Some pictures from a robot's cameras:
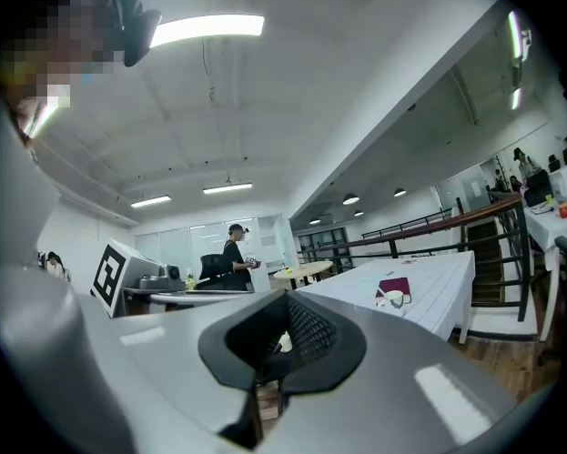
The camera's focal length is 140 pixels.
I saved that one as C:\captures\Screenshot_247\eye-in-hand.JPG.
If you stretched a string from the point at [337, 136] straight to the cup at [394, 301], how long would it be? about 219 centimeters
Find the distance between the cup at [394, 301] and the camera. about 37 centimeters
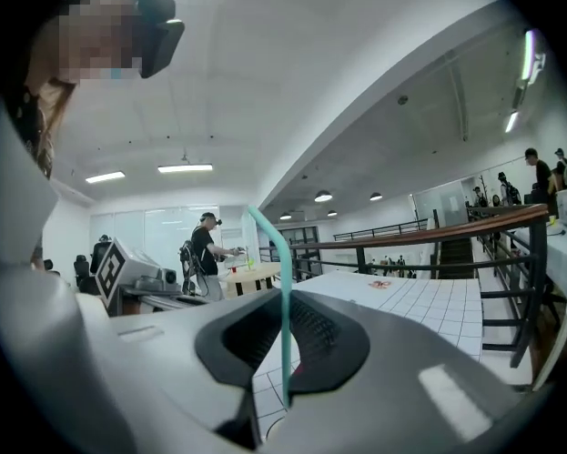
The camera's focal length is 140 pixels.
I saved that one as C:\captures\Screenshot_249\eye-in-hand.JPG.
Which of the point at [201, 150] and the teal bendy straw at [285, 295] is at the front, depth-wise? the teal bendy straw at [285, 295]
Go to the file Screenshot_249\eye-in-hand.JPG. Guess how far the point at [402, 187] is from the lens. about 418 centimeters
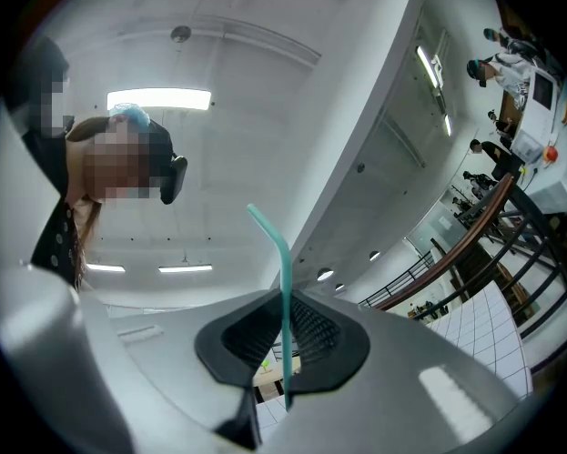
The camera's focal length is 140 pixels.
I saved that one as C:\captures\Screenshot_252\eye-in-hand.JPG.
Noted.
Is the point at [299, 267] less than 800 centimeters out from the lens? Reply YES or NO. YES
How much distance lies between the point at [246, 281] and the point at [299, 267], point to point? about 218 centimeters
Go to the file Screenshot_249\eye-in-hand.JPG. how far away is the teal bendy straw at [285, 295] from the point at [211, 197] about 418 centimeters
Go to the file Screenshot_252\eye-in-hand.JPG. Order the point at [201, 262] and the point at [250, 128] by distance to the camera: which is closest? the point at [250, 128]
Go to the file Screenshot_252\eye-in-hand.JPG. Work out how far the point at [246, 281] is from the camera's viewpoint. about 399 centimeters
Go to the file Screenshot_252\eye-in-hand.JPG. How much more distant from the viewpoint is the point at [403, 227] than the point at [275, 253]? about 210 centimeters
